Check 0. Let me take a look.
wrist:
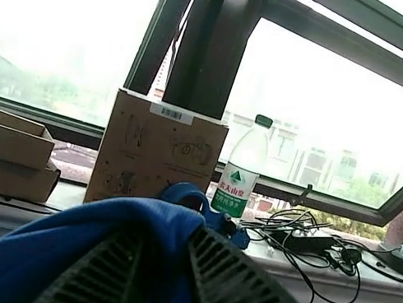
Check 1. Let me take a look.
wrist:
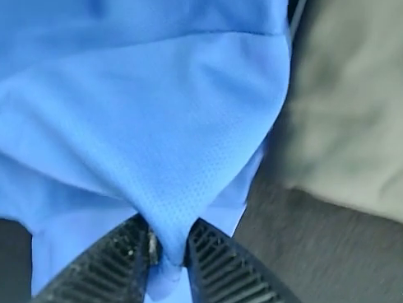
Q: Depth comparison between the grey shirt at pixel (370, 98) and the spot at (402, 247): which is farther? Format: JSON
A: {"estimate": "spot at (402, 247)"}
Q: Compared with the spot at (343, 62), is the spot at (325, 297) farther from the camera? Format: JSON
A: {"estimate": true}
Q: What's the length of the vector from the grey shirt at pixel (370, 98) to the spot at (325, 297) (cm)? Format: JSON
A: {"estimate_cm": 13.7}
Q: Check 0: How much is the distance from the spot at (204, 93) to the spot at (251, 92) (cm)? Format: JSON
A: {"estimate_cm": 22.4}
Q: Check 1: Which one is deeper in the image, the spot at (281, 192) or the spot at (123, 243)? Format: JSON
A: {"estimate": "spot at (281, 192)"}
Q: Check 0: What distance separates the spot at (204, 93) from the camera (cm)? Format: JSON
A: {"estimate_cm": 63.8}
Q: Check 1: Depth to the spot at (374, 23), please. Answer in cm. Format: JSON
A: {"estimate_cm": 18.5}
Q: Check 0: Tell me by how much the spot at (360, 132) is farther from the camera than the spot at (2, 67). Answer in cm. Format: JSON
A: {"estimate_cm": 22.5}
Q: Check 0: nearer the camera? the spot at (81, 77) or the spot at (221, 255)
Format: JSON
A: {"estimate": "spot at (221, 255)"}
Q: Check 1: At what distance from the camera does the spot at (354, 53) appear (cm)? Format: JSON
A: {"estimate_cm": 18.6}
